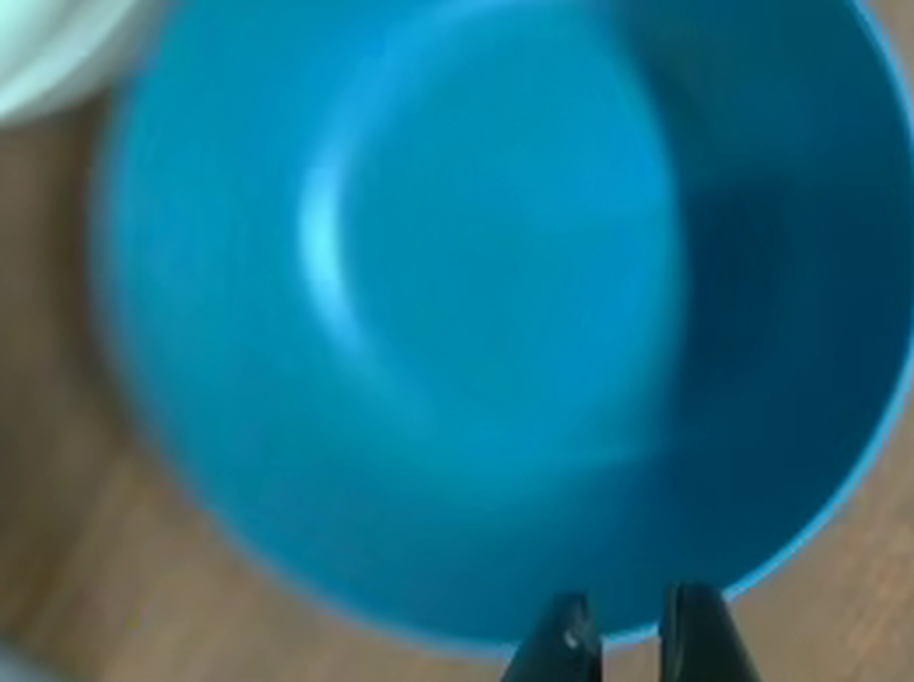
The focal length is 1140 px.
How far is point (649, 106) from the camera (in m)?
0.284
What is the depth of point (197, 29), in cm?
24.9
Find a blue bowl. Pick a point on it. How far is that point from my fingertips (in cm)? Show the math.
Where the fingertips would meet: pixel (597, 650), depth ~ 9.5 cm
Blue bowl: pixel (520, 201), depth ~ 28.9 cm
Forward = object depth - fingertip depth = 28.9 - 9.5 = 19.4 cm
Right of the fingertips ~ -2.0 cm
Down from the fingertips ~ -4.3 cm
Straight-line distance = sqrt(forward**2 + right**2 + down**2) = sqrt(19.4**2 + (-2.0)**2 + (-4.3)**2) = 20.0 cm
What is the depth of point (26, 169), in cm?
30.9
